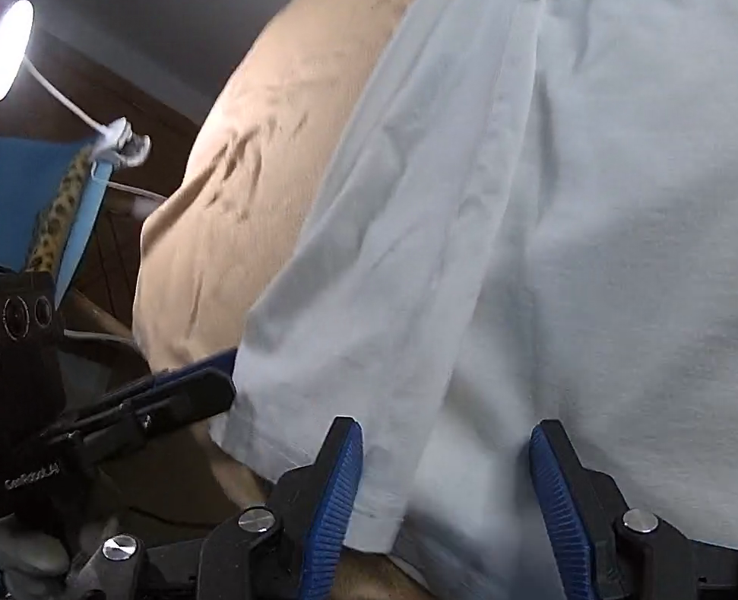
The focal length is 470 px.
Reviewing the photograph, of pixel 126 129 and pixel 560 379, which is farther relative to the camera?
pixel 126 129

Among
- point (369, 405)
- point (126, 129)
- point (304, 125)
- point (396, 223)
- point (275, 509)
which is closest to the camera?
point (275, 509)

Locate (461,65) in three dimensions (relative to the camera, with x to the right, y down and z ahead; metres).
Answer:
(0.034, -0.093, 0.168)

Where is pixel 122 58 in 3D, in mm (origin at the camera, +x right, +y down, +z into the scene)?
(-741, -701, 1109)

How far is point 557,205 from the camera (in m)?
0.121

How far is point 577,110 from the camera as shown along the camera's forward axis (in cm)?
12.8

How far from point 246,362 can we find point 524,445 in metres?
0.118

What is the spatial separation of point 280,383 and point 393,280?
5.6 cm

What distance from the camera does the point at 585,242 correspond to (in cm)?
11.1

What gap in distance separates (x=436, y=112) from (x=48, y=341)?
0.744 ft

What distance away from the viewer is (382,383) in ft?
0.440

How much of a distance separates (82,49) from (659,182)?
1.523 m

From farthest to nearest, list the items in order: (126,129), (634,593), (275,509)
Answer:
(126,129) → (275,509) → (634,593)

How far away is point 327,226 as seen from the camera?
0.175 m

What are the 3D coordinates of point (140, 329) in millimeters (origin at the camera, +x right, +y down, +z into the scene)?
(-185, 22, 348)

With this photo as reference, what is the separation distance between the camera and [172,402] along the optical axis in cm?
16.5

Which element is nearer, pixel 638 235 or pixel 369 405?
pixel 638 235

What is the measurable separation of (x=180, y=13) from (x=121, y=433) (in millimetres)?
1092

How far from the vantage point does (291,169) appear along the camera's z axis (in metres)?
0.257

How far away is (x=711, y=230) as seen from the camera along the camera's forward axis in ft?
0.292

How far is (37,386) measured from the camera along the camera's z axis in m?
0.198

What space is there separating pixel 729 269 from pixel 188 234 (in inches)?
13.30
